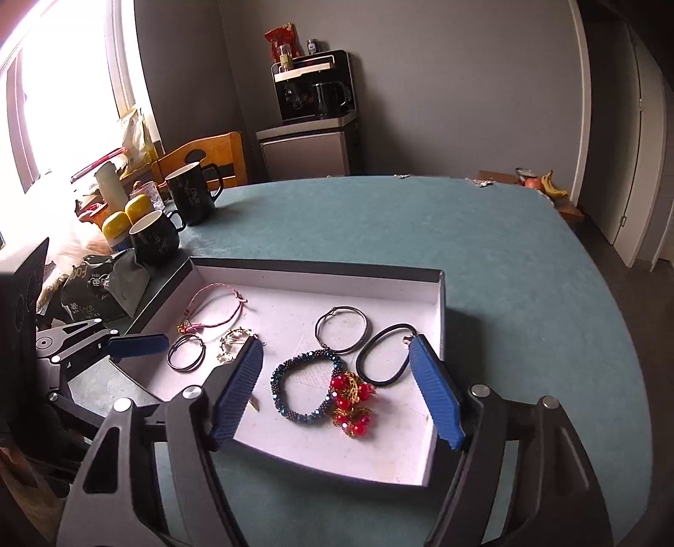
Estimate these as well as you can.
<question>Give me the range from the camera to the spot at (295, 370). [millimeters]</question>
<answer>202mm</answer>
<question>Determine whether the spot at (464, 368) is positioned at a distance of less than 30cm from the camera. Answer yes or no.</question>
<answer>yes</answer>
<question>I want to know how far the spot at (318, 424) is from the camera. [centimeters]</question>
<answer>16.5cm</answer>
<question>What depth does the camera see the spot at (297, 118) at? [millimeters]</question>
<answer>1186mm</answer>
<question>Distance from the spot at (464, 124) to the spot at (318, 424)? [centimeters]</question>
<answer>138.8cm</answer>
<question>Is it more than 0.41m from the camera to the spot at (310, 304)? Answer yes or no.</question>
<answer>no</answer>
